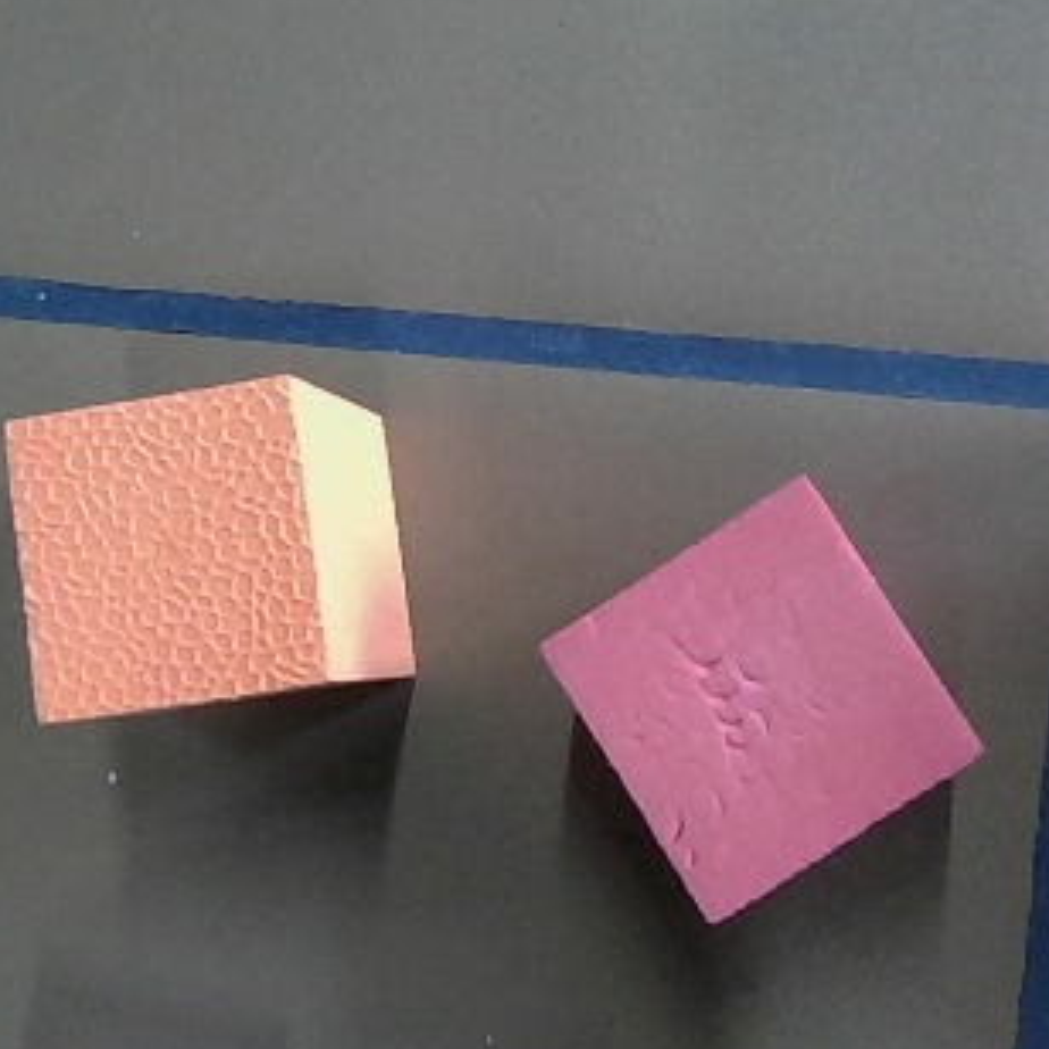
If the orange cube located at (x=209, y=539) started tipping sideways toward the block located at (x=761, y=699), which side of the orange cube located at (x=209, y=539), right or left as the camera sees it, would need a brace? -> Right
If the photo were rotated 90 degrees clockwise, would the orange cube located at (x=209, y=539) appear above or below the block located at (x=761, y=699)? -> Above
